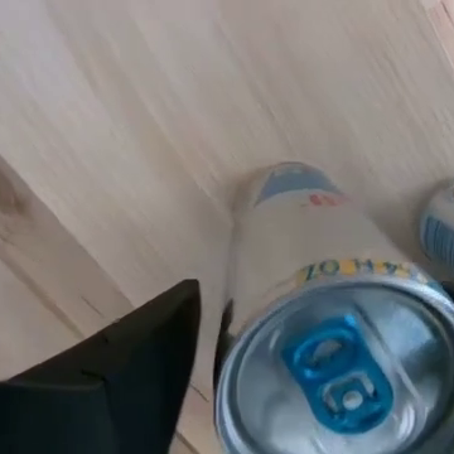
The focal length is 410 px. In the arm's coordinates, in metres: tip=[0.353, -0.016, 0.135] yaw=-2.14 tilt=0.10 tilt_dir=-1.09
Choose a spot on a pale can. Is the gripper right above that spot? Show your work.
Pale can: at (351, 367)
Spot straight below the gripper: (328, 295)
Offset right in the picture ≈ 0.000 m
Offset up in the picture ≈ 0.002 m
Picture right, in the arm's axes = (cos(yaw), sin(yaw)) = (cos(-2.14), sin(-2.14)) = (-0.539, -0.842)
Picture up, in the arm's axes = (-sin(yaw), cos(yaw)) = (0.842, -0.539)
Move = offset right * picture right + offset up * picture up = 0.000 * (-0.539, -0.842) + 0.002 * (0.842, -0.539) = (0.002, -0.001) m
Goal = tip + move = (0.353, -0.016) + (0.002, -0.001) = (0.355, -0.017) m
Length of the move = sqrt(0.002^2 + (-0.001)^2) = 0.002 m
Lined up (within 0.02 m)? 0.002 < 0.02, so yes
